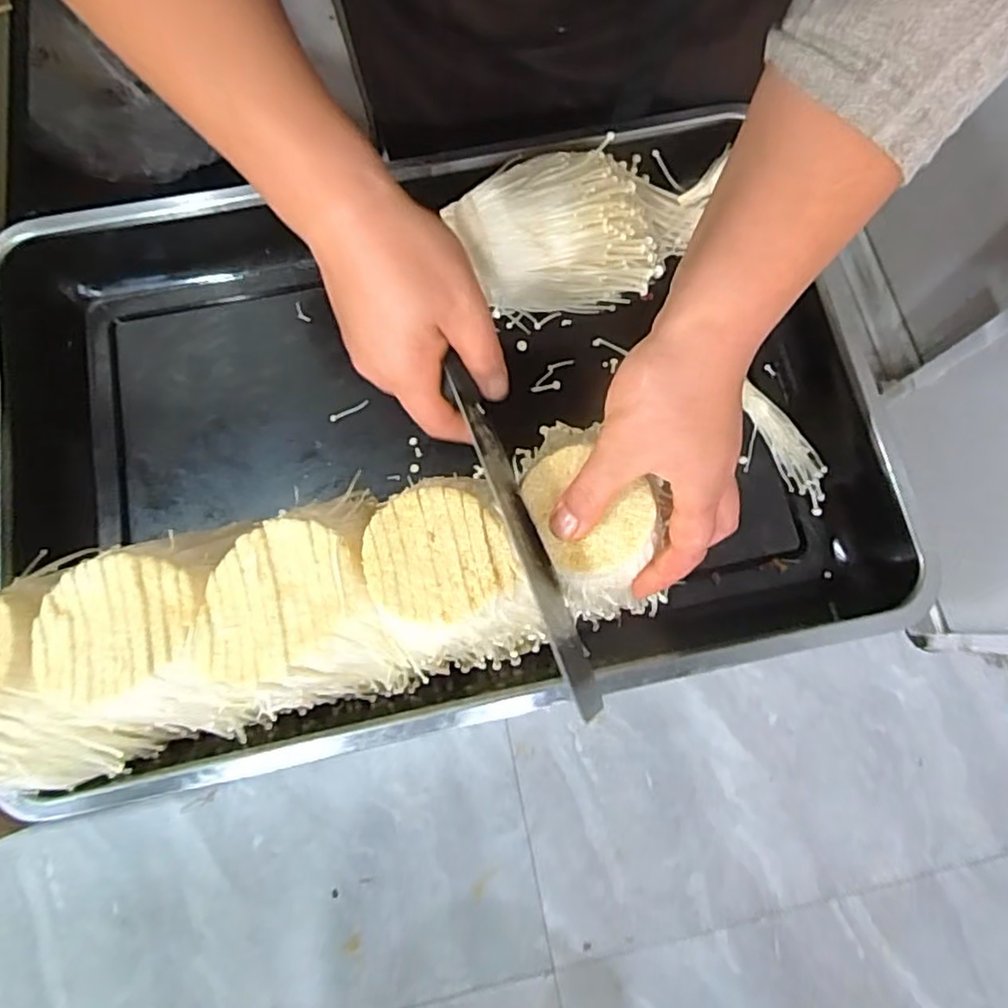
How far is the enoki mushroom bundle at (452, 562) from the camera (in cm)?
38.6
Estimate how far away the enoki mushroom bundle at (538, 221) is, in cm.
48.1
